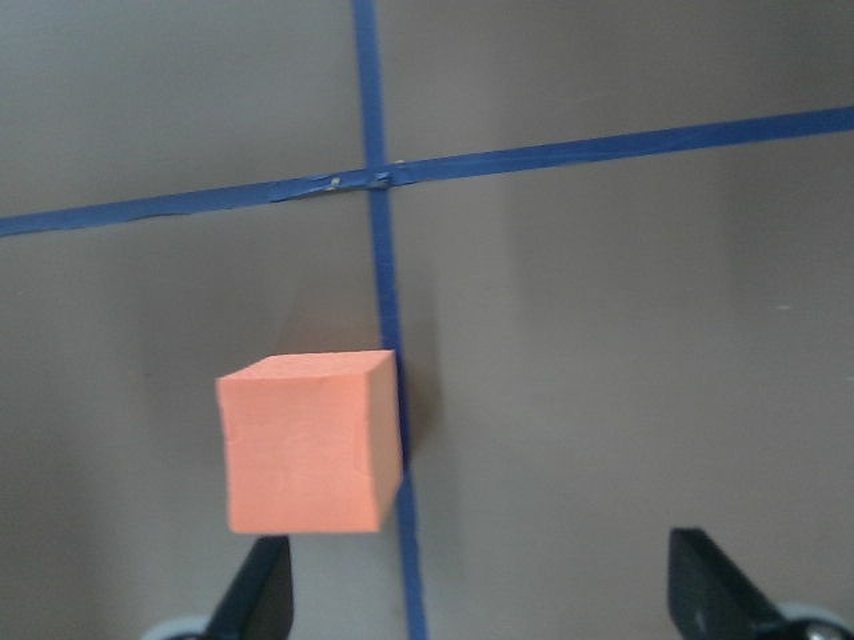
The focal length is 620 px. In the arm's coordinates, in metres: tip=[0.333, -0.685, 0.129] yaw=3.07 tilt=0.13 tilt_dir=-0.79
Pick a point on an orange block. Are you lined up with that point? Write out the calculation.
Orange block: pixel (310, 419)
Spot straight below the gripper: (484, 439)
Error right in the image ≈ -0.064 m
Error up in the image ≈ 0.021 m
Image right, in the arm's axes = (cos(yaw), sin(yaw)) = (cos(3.07), sin(3.07)) = (-0.997, 0.072)
Image up, in the arm's axes = (-sin(yaw), cos(yaw)) = (-0.072, -0.997)
Move = error right × image right + error up × image up = -0.064 × (-0.997, 0.072) + 0.021 × (-0.072, -0.997) = (0.062, -0.026) m
Goal = tip + move = (0.333, -0.685) + (0.062, -0.026) = (0.395, -0.711) m
Length of the move = √(0.062² + (-0.026)²) = 0.067 m
Lined up (within 0.02 m)? 0.067 ≥ 0.02, so no
